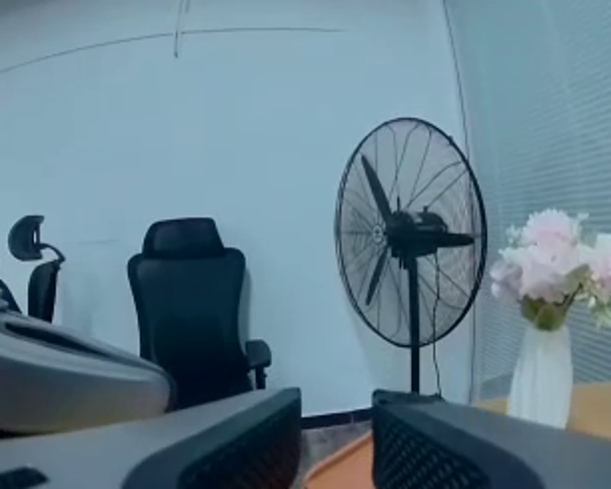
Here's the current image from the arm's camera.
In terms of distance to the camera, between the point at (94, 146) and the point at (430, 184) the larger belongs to the point at (94, 146).
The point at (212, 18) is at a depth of 1.38 m.
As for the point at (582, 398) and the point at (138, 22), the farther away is the point at (138, 22).
